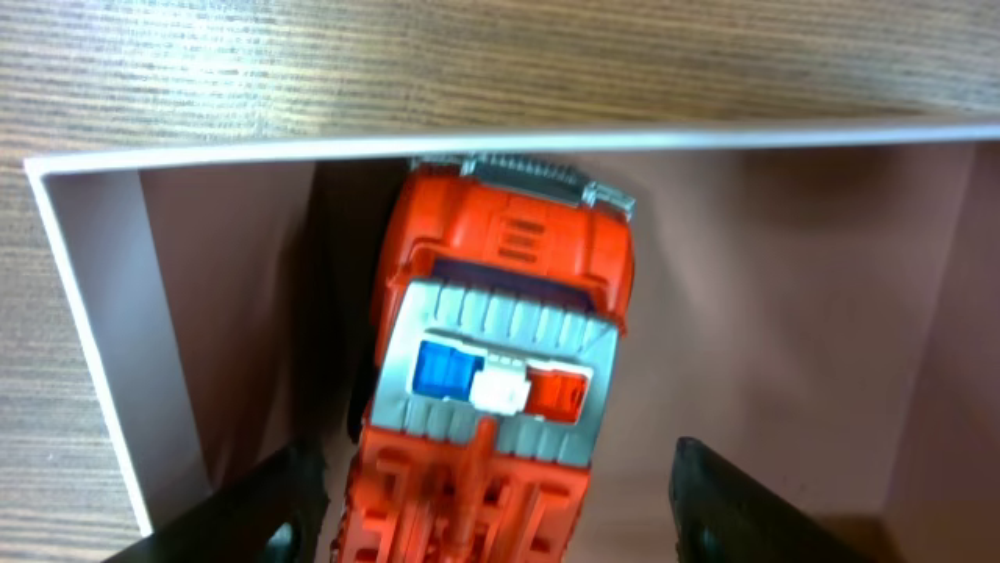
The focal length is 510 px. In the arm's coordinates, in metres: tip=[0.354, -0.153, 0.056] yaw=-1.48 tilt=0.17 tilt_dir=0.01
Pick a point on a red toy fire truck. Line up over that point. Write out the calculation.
Red toy fire truck: pixel (519, 407)
Going straight down, the gripper lands at: (496, 462)
Gap right in the image ≈ 0.003 m
Gap up in the image ≈ 0.016 m
Image right, in the arm's axes = (cos(yaw), sin(yaw)) = (cos(-1.48), sin(-1.48)) = (0.091, -0.996)
Image up, in the arm's axes = (-sin(yaw), cos(yaw)) = (0.996, 0.091)
Move = gap right × image right + gap up × image up = 0.003 × (0.091, -0.996) + 0.016 × (0.996, 0.091) = (0.016, -0.002) m
Goal = tip + move = (0.354, -0.153) + (0.016, -0.002) = (0.370, -0.155) m
Length of the move = √(0.016² + (-0.002)²) = 0.016 m
Lined up to begin with (within 0.02 m)? 0.016 < 0.02, so yes
